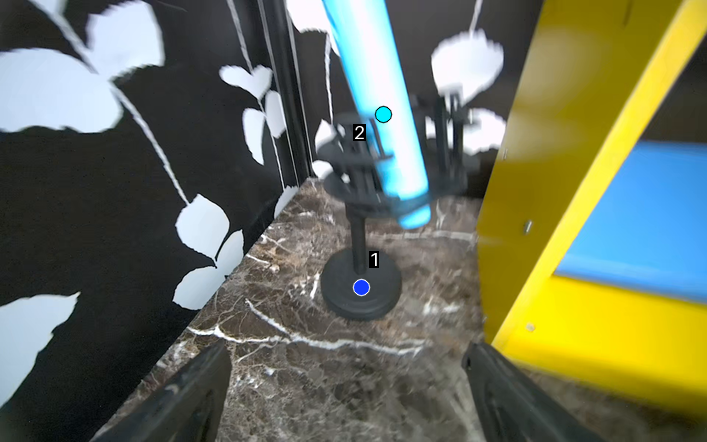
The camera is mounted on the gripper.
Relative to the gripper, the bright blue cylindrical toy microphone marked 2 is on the right.
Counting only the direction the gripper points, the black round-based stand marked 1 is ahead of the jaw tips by 6.9 inches.
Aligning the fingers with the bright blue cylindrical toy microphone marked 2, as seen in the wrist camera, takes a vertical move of 2.8 inches up.
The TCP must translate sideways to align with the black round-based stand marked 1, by 0.7 inches right.
